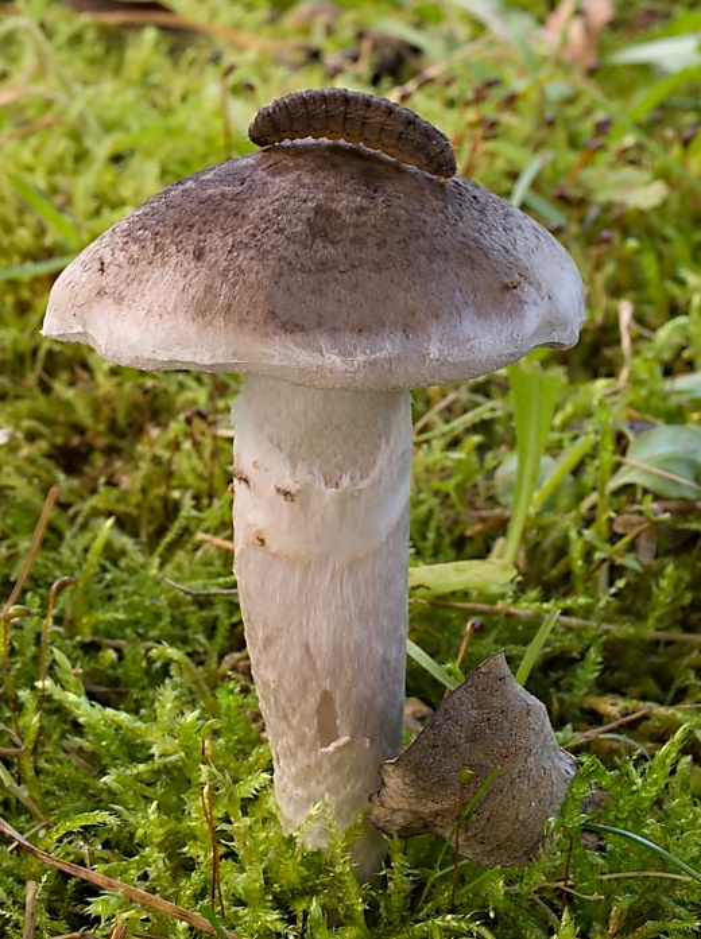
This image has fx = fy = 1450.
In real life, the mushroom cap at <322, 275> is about 48 mm long.
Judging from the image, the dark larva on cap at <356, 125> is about 18 mm long.
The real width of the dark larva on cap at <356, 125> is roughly 5 mm.
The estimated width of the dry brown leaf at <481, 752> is 20 mm.
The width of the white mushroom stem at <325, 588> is 17 mm.
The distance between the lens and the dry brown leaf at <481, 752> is 151 mm.
